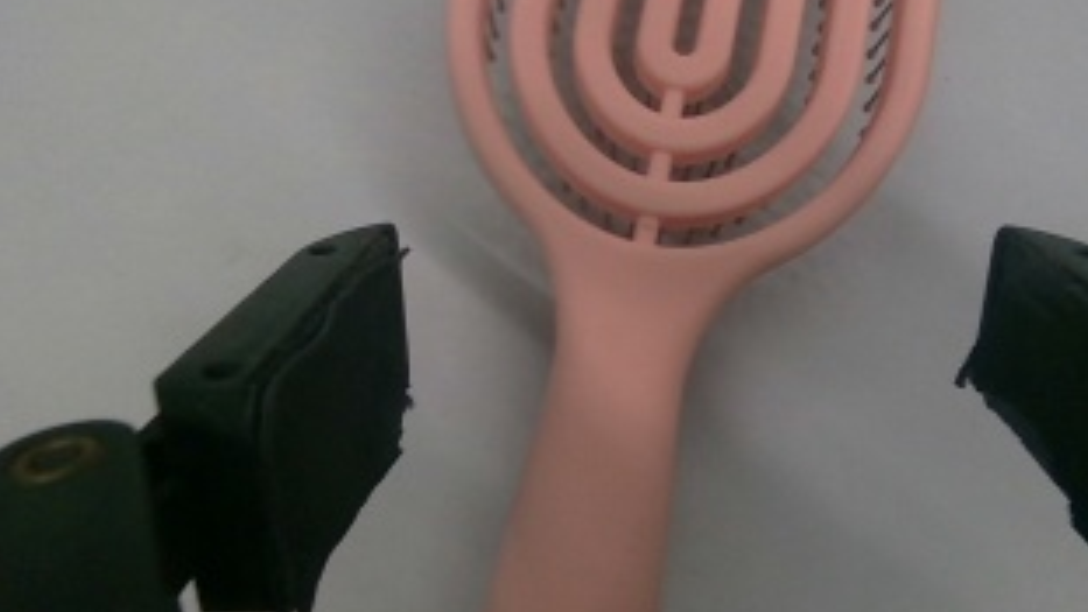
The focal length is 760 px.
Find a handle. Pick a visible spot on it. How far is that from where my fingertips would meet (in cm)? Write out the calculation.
Where the fingertips would meet: at (684, 261), depth ≈ 11.2 cm
Handle: at (578, 582), depth ≈ 10.6 cm
Ahead = object depth − fingertip depth = 10.6 − 11.2 = -0.6 cm
Right of the fingertips ≈ -1.5 cm
Down from the fingertips ≈ 4.4 cm
Total distance = √(ahead² + right² + down²) = √((-0.6)² + (-1.5)² + 4.4²) = 4.7 cm
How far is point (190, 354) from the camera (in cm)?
6.6
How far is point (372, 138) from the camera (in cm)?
14.4
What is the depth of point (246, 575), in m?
0.07
